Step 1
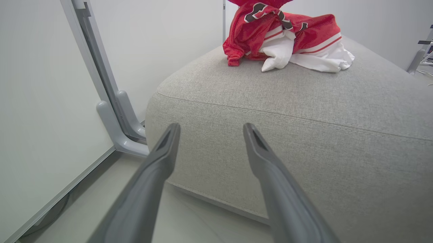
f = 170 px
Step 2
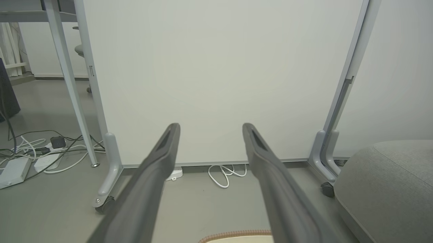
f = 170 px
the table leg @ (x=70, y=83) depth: 70.7 cm
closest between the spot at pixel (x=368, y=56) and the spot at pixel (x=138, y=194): the spot at pixel (x=138, y=194)
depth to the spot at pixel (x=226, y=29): 57.2 cm
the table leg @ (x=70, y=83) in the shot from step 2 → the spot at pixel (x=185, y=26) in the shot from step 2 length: 58.2 cm
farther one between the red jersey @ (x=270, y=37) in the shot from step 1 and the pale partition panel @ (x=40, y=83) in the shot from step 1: the pale partition panel
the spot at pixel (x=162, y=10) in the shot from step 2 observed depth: 52.9 cm
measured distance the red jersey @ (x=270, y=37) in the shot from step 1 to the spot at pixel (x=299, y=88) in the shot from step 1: 11.9 cm
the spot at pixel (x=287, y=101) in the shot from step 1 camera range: 24.8 cm
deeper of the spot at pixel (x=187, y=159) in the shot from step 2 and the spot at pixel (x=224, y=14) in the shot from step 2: the spot at pixel (x=187, y=159) in the shot from step 2
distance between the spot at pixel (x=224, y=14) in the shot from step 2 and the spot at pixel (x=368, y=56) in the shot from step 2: 63.0 cm
